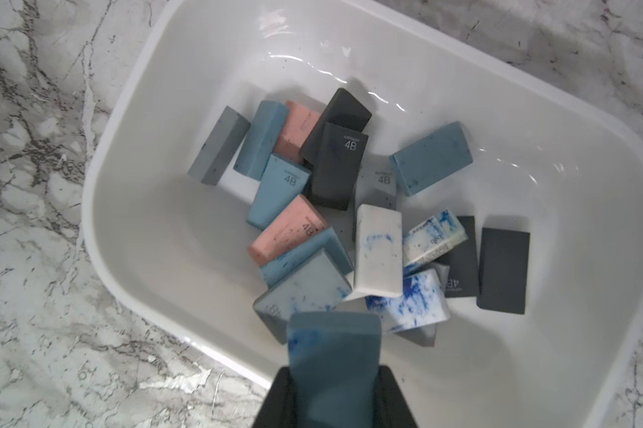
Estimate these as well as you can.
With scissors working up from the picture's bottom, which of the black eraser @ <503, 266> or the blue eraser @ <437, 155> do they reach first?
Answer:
the black eraser
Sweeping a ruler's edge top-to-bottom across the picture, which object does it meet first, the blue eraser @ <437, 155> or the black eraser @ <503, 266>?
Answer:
the blue eraser
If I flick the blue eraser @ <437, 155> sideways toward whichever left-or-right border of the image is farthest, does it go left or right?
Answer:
left
